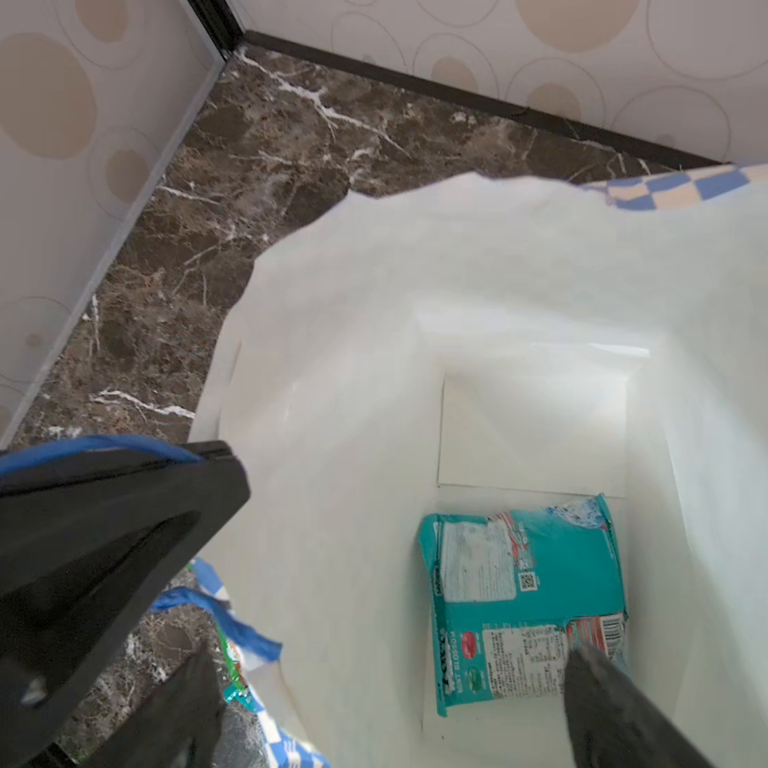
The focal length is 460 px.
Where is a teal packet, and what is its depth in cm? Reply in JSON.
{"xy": [521, 568], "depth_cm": 35.0}
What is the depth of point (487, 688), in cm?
33.6
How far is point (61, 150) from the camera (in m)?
0.508
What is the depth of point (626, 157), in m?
0.428
